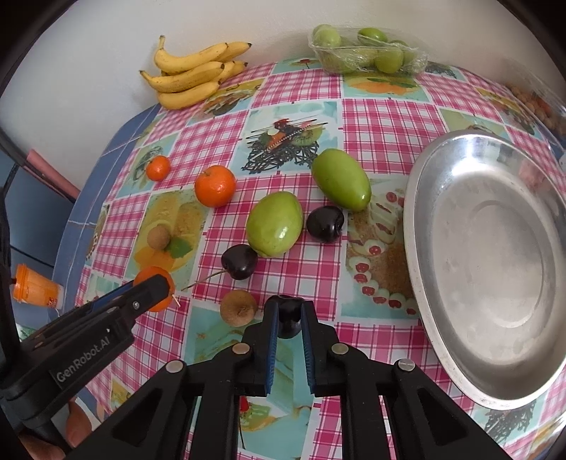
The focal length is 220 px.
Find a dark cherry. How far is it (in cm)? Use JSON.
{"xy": [325, 222], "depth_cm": 14.7}
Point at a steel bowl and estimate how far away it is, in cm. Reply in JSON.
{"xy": [460, 176], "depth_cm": 14.2}
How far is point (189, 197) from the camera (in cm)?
22.2
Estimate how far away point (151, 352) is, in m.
0.166
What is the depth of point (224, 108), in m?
0.274
